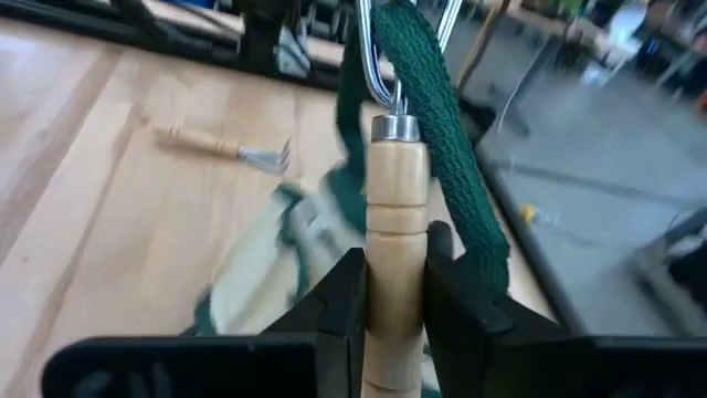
Is the camera closer to the wooden handle at pixel x=394, y=239 than to the spot at x=673, y=189?
A: No B: Yes
=> B
how far away is the spot at x=145, y=113 from the camera in this shot
A: 16.5 inches B: 33.8 inches C: 11.5 inches D: 23.6 inches
=> A
Would you say the spot at x=232, y=148 or the spot at x=233, y=53 is farther from the camera?
A: the spot at x=232, y=148 B: the spot at x=233, y=53
=> B
How far away from the viewer does the spot at x=594, y=152 sit?
A: 72.6 inches B: 44.5 inches C: 118.6 inches D: 193.8 inches
=> C
